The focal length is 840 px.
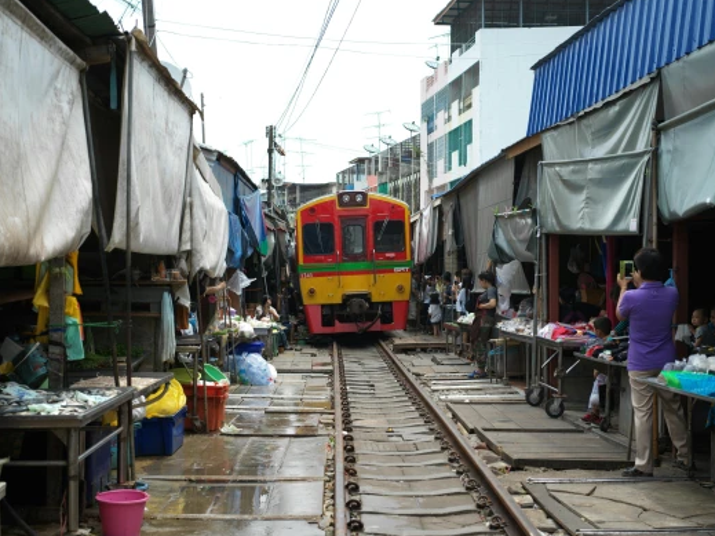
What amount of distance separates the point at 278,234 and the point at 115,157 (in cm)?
1555

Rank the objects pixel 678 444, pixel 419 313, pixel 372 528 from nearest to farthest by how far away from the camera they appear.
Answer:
pixel 372 528 < pixel 678 444 < pixel 419 313

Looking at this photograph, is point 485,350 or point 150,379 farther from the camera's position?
point 485,350

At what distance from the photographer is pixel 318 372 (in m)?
15.2

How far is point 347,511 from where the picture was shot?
6.21m

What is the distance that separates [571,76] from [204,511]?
8.51 meters

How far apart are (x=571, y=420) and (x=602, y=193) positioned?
108 inches

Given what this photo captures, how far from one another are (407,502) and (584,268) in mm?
6424

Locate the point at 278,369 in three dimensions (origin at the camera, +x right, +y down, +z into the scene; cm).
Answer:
(-147, 191, 1574)

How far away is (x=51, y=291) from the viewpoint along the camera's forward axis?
596cm

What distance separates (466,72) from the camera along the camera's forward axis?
38022 mm

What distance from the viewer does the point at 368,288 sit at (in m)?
18.6

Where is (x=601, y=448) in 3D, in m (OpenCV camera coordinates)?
(2.38, 1.76, 8.12)

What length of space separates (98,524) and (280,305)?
17.5 metres

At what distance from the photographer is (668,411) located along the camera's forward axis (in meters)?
7.01

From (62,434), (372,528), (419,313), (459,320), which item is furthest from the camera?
(419,313)

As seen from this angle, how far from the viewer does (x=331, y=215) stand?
61.6 feet

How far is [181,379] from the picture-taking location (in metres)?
9.33

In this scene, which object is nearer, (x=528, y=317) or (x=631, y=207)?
(x=631, y=207)

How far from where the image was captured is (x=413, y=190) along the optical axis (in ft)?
176

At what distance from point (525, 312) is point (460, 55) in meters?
27.3

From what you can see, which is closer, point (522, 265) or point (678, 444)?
point (678, 444)

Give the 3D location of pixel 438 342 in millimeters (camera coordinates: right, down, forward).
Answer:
(1995, 1825, 20527)
